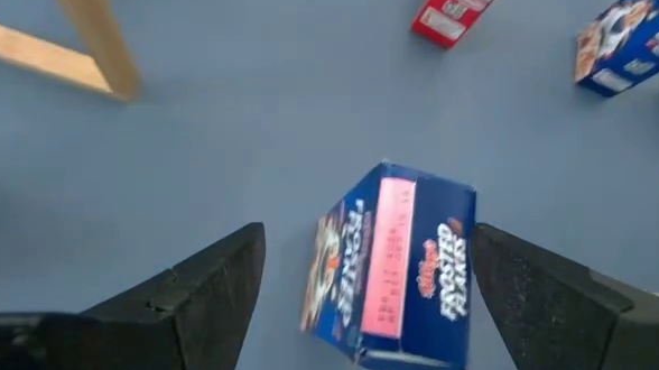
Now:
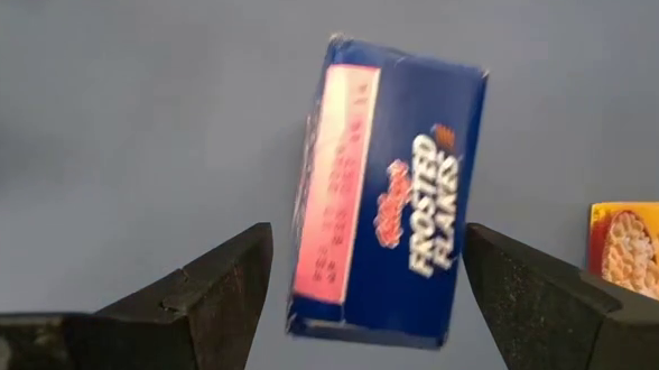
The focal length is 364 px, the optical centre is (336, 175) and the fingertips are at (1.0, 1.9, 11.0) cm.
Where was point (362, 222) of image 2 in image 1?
[409, 280]
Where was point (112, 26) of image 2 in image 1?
[167, 137]
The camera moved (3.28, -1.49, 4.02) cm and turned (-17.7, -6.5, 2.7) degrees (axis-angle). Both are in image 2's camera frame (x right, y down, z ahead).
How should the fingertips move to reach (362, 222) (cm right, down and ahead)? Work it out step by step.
In image 1: (409, 280)
Lens distortion: small
With the camera's turn undone = (409, 280) rotated by (17.7, 6.5, -2.7) degrees = (452, 162)
Shift in x = 452 − 362 = 90 px
Pixels from centre = 452 − 336 = 116 px
Depth = (focal length × move right − pixels from centre × move ahead) ÷ shift = (364 × 3.28 − 116 × 4.02) ÷ 90 = (1193.92 − 466.32) ÷ 90 = 727.6 ÷ 90 = 8.1 cm
Right of the camera = (x − centre x) × depth ÷ focal length = (362 − 336) × 8.1 ÷ 364 = 0.6 cm
Down from the camera = (y − centre y) × depth ÷ focal length = (222 − 175) × 8.1 ÷ 364 = 1.0 cm
Offset = (right, down, depth) − fingertips = (0.6, 1.0, 8.1) − (1.0, 1.9, 11.0) = (-0.4, -0.9, -2.9) cm
Would the fingertips close on that exact spot? maybe
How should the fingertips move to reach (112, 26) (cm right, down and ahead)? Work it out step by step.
In image 1: (167, 137)
Lens distortion: small
With the camera's turn undone = (167, 137) rotated by (17.7, 6.5, -2.7) degrees = (200, 28)
Shift in x = 200 − 112 = 88 px
Pixels from centre = 200 − 336 = -136 px
Depth = (focal length × move right − pixels from centre × move ahead) ÷ shift = (364 × 3.28 − (-136) × 4.02) ÷ 88 = (1193.92 − (-546.72)) ÷ 88 = 1740.64 ÷ 88 = 19.8 cm
Right of the camera = (x − centre x) × depth ÷ focal length = (112 − 336) × 19.8 ÷ 364 = -12.2 cm
Down from the camera = (y − centre y) × depth ÷ focal length = (26 − 175) × 19.8 ÷ 364 = -8.1 cm
Offset = (right, down, depth) − fingertips = (-12.2, -8.1, 19.8) − (1.0, 1.9, 11.0) = (-13.2, -10.0, 8.8) cm
Would the fingertips close on that exact spot? no
